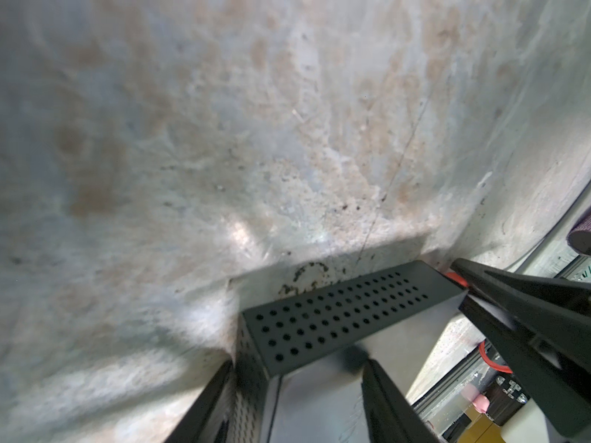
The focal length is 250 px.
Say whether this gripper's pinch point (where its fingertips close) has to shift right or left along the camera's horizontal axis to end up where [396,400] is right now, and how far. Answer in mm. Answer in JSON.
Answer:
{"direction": "right", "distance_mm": 30}

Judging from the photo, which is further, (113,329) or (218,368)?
(218,368)

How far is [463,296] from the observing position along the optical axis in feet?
0.384

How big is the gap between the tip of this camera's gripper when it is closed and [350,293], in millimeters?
35

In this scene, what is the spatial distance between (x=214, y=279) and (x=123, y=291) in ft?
0.072

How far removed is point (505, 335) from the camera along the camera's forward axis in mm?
124

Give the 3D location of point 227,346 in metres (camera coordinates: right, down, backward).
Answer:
(-0.024, 0.042, -0.088)

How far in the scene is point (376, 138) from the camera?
3.16 inches

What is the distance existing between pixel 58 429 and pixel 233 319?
0.176ft

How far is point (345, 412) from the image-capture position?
105 millimetres

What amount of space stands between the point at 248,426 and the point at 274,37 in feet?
0.354

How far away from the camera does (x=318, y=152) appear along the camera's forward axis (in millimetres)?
72

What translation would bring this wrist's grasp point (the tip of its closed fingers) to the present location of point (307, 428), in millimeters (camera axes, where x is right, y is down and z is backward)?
(5, 21, 0)

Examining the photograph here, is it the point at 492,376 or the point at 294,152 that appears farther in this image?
the point at 492,376

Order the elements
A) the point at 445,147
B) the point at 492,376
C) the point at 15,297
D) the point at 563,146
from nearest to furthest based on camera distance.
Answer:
1. the point at 15,297
2. the point at 445,147
3. the point at 563,146
4. the point at 492,376

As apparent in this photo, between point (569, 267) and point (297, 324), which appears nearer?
point (297, 324)

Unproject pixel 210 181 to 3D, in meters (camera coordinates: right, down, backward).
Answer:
(-0.020, -0.009, -0.060)

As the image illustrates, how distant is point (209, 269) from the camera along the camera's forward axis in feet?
0.231

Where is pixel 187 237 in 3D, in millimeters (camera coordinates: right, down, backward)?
(-27, 4, -63)

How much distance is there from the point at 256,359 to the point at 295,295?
0.026m

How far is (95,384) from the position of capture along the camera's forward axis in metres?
0.068

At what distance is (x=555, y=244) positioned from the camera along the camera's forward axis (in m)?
0.290

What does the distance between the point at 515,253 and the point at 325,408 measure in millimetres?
232

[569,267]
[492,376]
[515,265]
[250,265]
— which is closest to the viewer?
[250,265]

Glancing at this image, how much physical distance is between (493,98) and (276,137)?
0.098 metres

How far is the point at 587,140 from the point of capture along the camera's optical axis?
0.181 meters

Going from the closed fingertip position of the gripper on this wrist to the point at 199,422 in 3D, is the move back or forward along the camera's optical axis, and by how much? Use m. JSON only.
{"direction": "back", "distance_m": 0.030}
